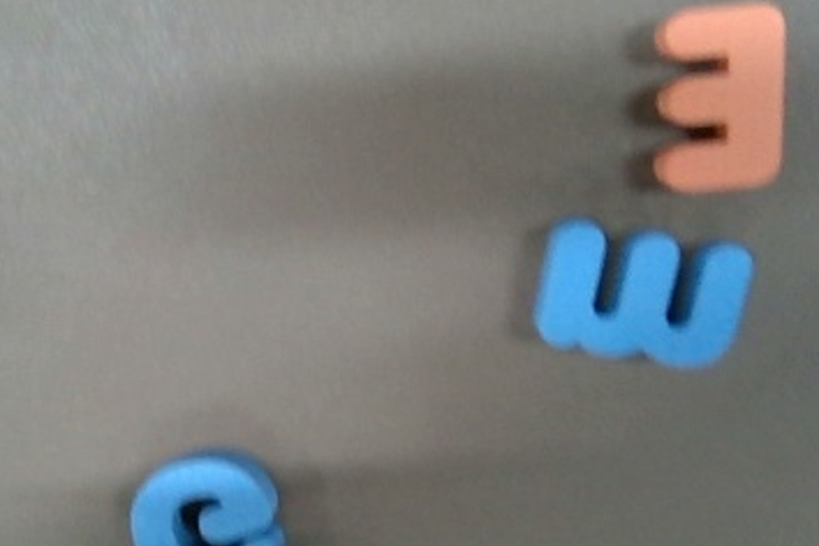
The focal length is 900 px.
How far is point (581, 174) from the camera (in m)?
0.172
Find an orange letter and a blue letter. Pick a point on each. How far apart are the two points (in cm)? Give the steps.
Orange letter: pixel (734, 100), depth ≈ 15.9 cm
Blue letter: pixel (688, 331), depth ≈ 17.0 cm
Gap across the image ≈ 4.2 cm
Depth gap = 17.0 - 15.9 = 1.1 cm
Straight-line distance = √(gap across the image² + depth gap²) = √(4.2² + 1.1²) = 4.3 cm
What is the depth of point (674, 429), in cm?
18.4
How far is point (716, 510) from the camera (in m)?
0.187
